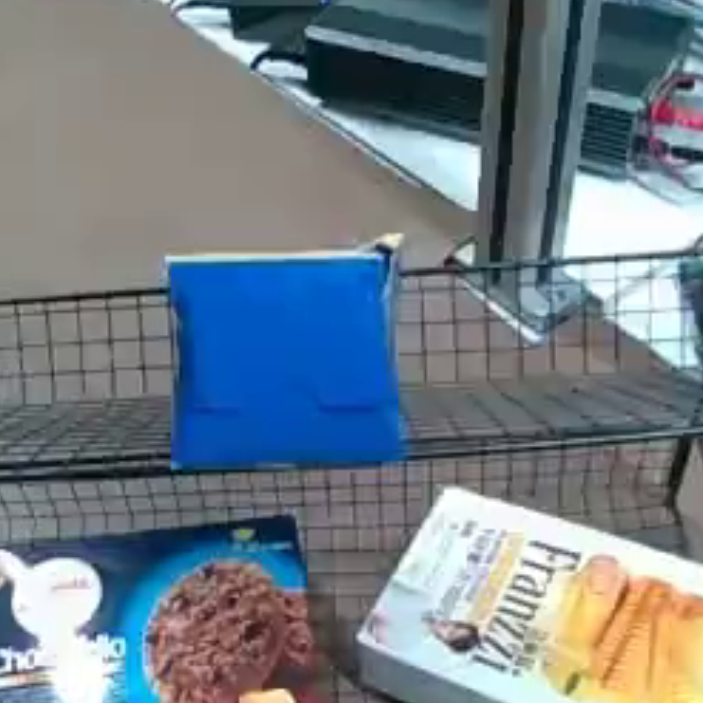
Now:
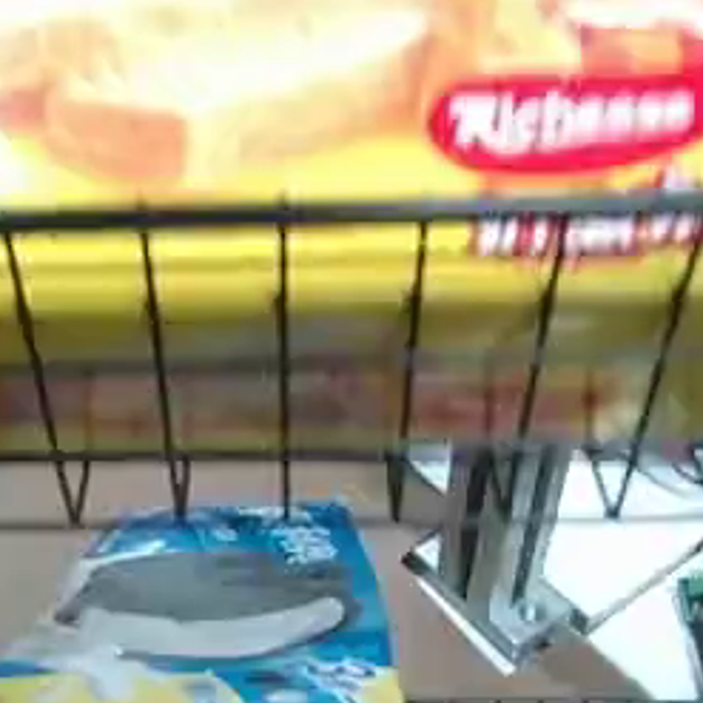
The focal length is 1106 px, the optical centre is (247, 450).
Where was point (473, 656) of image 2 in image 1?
[507, 329]
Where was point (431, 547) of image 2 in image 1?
[467, 251]
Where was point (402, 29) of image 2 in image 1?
out of view
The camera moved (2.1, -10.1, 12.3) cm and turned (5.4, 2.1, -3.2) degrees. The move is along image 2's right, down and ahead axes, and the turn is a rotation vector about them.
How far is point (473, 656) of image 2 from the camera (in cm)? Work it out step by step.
Same point in image 1: (507, 329)
Lens distortion: small
Without the rotation = (507, 329) rotated by (-5.4, -2.1, 3.2) degrees = (467, 448)
Parallax in y = 448 - 656 = -208 px
Pixels from centre = 448 - 450 = -2 px
Depth = (focal length * move down - pixels from centre * move ahead) / parallax = (1106 * (-10.1) - (-2) * 12.3) / (-208) = (-11170.6 - (-24.6)) / (-208) = -11146 / (-208) = 53.6 cm
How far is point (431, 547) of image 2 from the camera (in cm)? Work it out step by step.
Same point in image 1: (467, 251)
Lens distortion: small
Without the rotation = (467, 251) rotated by (-5.4, -2.1, 3.2) degrees = (430, 369)
Parallax in y = 369 - 547 = -178 px
Pixels from centre = 369 - 450 = -81 px
Depth = (focal length * move down - pixels from centre * move ahead) / parallax = (1106 * (-10.1) - (-81) * 12.3) / (-178) = (-11170.6 - (-996.3)) / (-178) = -10174.3 / (-178) = 57.2 cm
